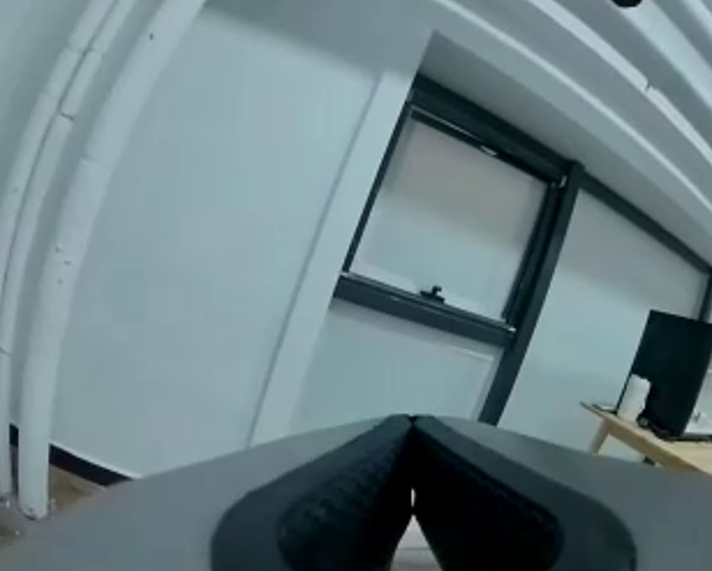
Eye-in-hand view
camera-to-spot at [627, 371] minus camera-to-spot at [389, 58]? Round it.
~79 cm
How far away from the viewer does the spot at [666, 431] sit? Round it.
~100 cm
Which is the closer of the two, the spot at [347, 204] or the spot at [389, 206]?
The spot at [347, 204]
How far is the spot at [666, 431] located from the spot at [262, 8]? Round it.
~203 cm
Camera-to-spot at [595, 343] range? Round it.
~162 cm
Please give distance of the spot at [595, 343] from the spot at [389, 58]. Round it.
~171 cm
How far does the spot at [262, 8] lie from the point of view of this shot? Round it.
~84 cm
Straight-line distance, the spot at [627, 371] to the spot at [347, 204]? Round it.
~195 cm
